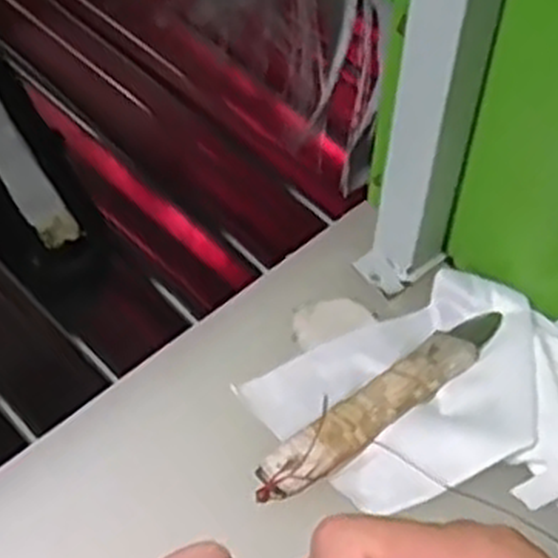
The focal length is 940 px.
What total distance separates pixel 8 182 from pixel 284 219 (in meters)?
0.19

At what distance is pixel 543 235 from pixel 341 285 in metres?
0.12

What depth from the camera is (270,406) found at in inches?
20.20

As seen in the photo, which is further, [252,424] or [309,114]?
[309,114]

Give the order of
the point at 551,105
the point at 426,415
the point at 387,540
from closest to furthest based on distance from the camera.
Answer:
the point at 387,540 → the point at 551,105 → the point at 426,415

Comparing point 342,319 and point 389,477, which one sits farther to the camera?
point 342,319

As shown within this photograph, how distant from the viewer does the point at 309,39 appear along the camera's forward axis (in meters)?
0.59

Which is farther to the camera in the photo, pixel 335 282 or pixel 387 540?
pixel 335 282

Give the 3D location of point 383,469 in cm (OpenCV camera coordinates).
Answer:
(5.4, 9.9, 48.7)

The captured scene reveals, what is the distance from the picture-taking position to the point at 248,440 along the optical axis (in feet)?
1.65

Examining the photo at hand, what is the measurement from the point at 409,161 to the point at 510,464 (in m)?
0.17

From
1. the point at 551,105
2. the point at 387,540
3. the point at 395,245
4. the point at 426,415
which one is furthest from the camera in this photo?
the point at 395,245

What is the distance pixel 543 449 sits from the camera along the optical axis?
480 millimetres

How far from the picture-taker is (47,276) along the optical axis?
0.60 m

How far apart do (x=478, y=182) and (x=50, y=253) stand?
0.27 meters

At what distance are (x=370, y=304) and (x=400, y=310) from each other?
0.02 meters

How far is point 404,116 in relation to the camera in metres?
0.48

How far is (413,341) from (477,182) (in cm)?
9.5

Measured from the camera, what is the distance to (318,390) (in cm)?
51.7

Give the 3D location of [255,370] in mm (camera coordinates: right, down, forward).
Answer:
(-14, 52, 532)

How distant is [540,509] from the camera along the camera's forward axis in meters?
0.47

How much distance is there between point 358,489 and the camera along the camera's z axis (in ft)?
1.60

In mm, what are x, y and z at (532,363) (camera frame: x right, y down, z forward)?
(136, 45, 508)
